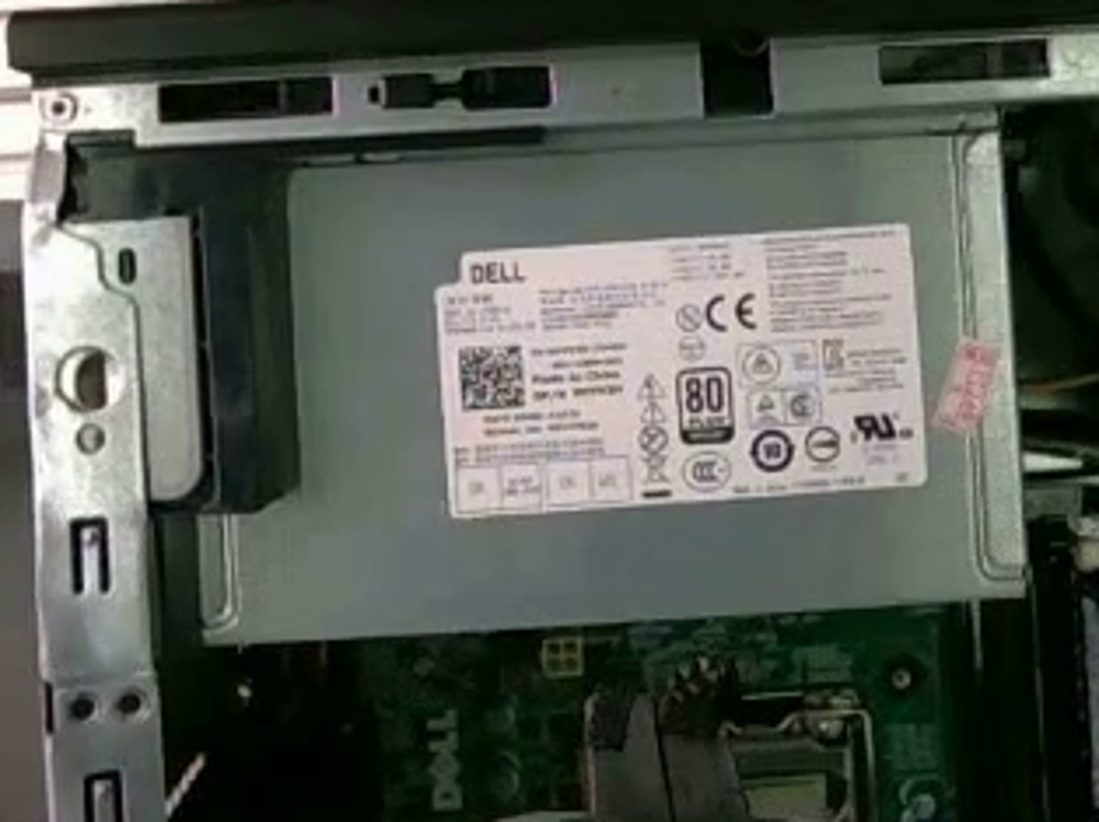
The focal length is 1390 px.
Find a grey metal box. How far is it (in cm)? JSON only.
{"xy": [358, 557], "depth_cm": 22.2}
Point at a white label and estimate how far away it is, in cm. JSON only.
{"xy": [726, 365], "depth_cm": 22.4}
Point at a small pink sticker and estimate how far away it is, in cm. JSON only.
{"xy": [967, 393], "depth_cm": 22.5}
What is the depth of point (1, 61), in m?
0.38
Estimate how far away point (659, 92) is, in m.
0.21
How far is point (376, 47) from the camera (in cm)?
21.3
